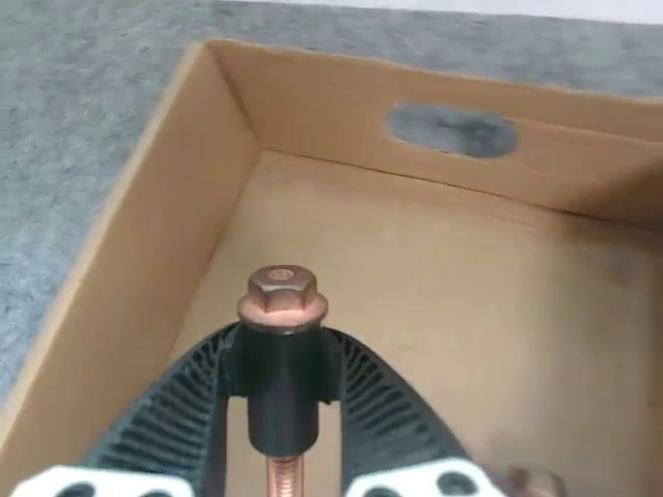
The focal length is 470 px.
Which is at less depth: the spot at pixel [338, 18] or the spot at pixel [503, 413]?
the spot at pixel [503, 413]
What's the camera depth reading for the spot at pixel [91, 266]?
5.5 inches
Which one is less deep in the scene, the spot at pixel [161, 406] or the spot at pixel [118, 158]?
the spot at pixel [161, 406]
